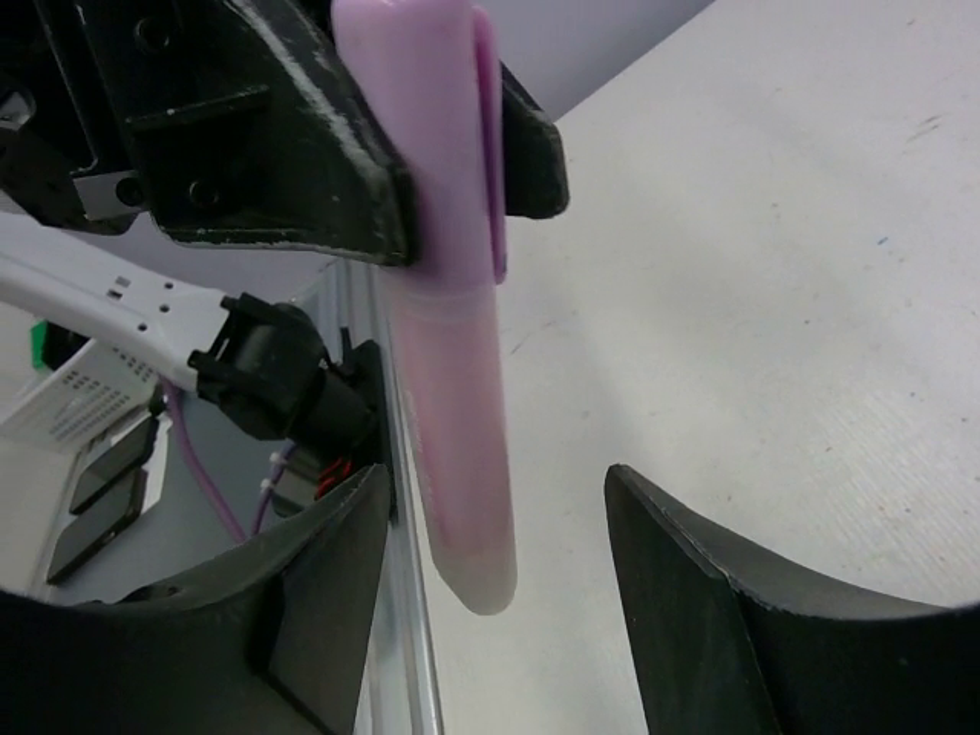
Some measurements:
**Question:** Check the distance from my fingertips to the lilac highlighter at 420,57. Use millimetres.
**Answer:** 95

